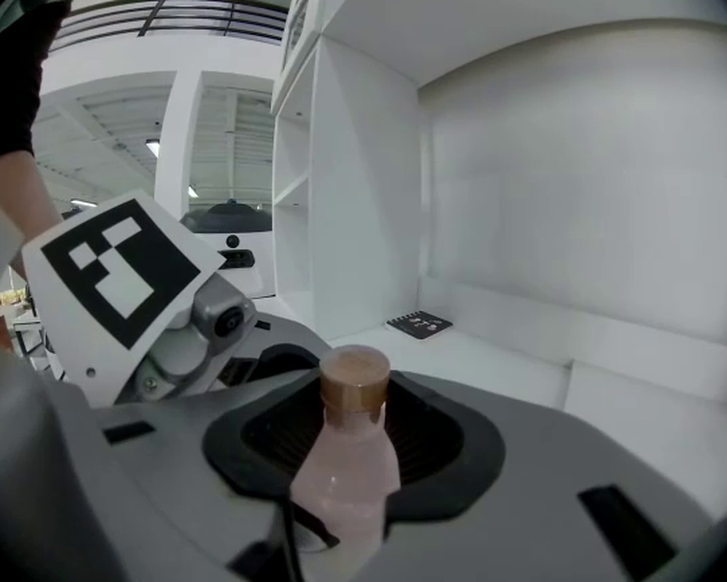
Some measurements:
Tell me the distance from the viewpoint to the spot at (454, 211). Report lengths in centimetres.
It's 36.4 centimetres away.
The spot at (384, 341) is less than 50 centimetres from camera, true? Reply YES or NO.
YES
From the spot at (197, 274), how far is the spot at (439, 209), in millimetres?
About 419 millimetres apart.
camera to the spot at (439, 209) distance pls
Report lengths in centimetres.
Looks like 38.8 centimetres.
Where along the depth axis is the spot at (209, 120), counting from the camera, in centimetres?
About 159.7 centimetres from the camera.
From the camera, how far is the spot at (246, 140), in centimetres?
Looks like 229.1 centimetres.
